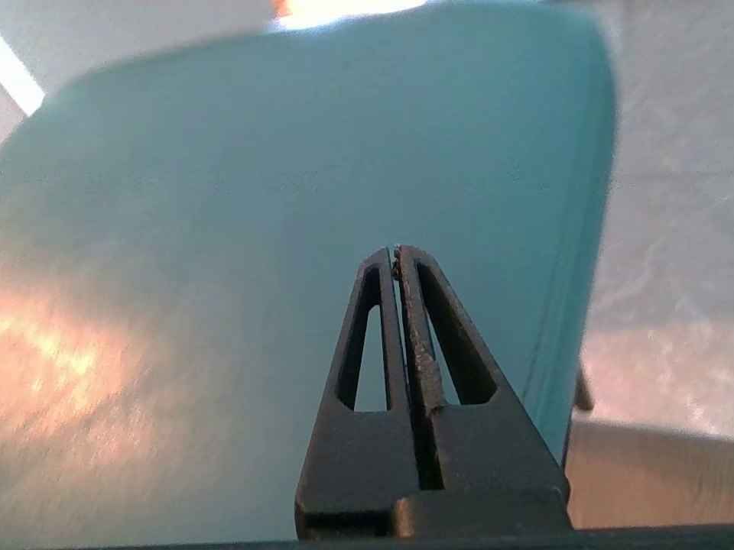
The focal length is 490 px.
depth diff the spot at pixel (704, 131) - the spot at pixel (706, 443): 46 centimetres
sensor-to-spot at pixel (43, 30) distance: 62 centimetres
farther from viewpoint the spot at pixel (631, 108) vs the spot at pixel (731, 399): the spot at pixel (631, 108)
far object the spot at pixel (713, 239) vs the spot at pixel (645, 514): the spot at pixel (713, 239)
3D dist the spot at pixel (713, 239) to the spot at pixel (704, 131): 37 centimetres
